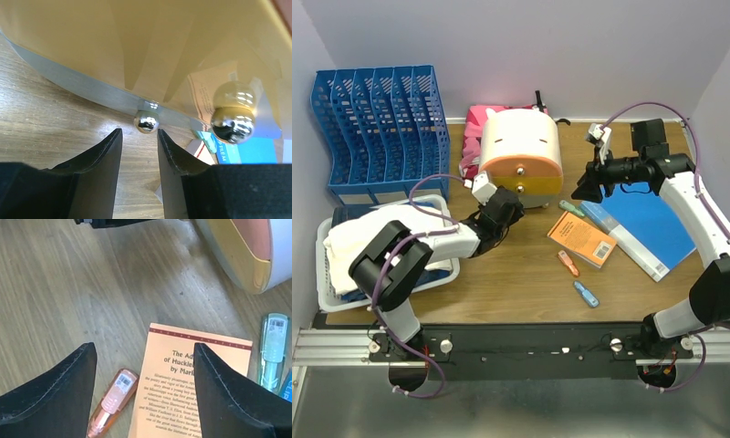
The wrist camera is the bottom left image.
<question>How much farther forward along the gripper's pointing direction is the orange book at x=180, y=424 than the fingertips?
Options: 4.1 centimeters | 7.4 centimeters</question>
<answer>4.1 centimeters</answer>
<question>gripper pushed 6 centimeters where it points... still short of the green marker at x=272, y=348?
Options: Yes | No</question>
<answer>Yes</answer>
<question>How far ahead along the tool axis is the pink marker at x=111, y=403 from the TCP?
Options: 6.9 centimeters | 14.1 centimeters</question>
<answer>6.9 centimeters</answer>
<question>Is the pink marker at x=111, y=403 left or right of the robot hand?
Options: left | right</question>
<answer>left</answer>
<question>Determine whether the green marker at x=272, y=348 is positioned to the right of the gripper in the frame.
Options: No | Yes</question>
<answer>Yes</answer>
